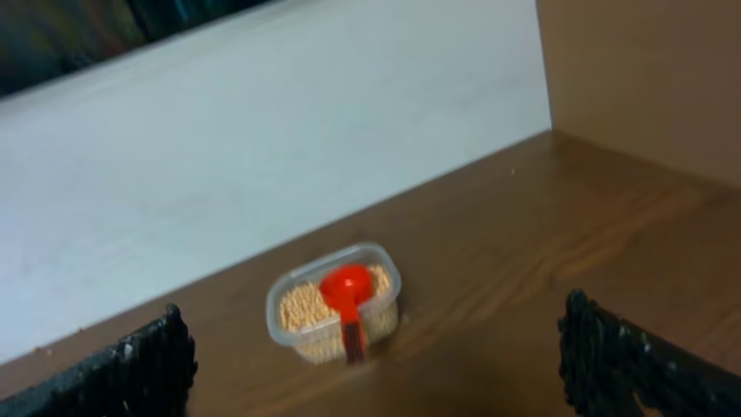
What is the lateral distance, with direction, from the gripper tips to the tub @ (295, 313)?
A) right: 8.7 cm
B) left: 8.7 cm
B

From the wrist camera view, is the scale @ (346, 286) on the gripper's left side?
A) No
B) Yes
B

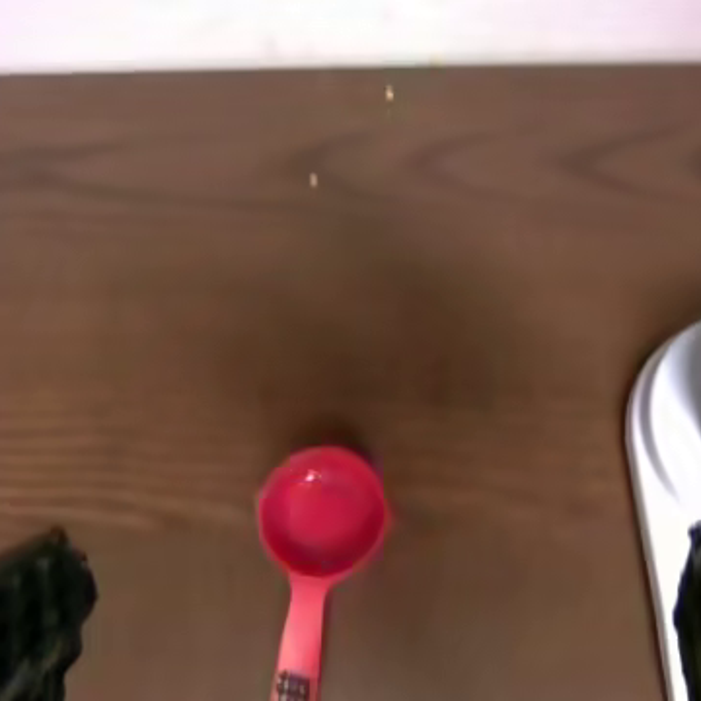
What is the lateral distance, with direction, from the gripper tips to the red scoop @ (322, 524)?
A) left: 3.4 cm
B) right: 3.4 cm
A

